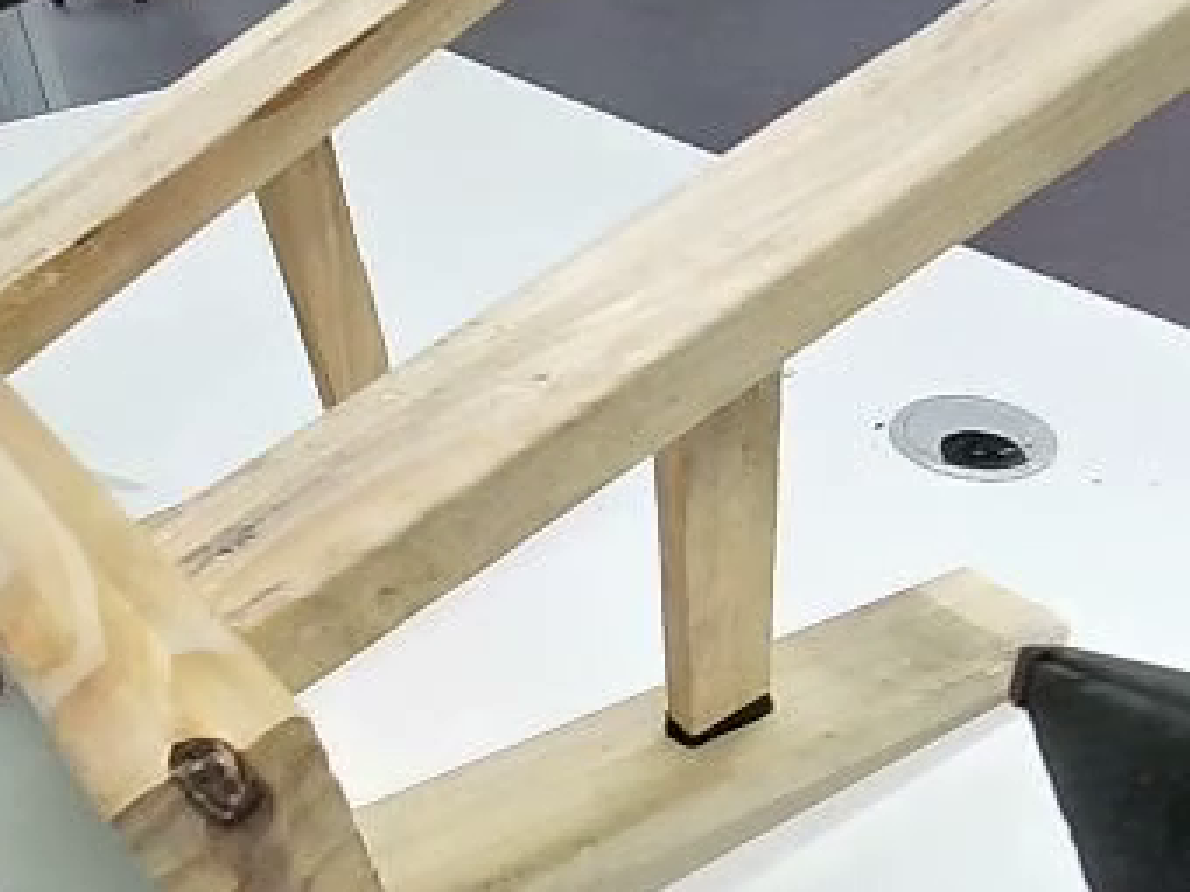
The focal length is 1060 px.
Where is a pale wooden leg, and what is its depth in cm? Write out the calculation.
Pixel: (715, 473)
Edge pixels: (663, 557), (771, 557)
Apparent size = 771 - 663 = 108 px
Real size ≈ 2.2 cm
Distance = focal length · real size / apparent size = 1060 · 2.2 / 108 = 21.6 cm
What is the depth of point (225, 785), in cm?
11.1
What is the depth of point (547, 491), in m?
0.142
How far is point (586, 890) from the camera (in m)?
0.222
